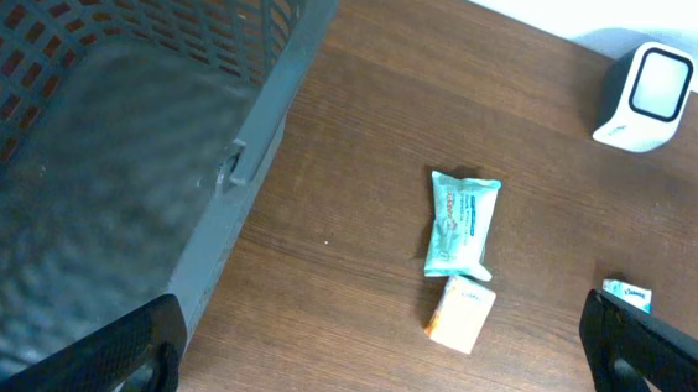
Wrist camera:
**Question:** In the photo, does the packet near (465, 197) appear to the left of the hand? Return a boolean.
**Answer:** false

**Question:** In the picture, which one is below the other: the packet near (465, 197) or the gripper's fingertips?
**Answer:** the gripper's fingertips

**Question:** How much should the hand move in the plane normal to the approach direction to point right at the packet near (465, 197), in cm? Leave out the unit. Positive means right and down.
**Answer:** [9.7, 17.0]

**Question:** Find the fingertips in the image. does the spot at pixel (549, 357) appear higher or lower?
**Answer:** lower

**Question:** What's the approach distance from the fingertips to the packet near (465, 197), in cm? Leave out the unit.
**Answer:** 35.7

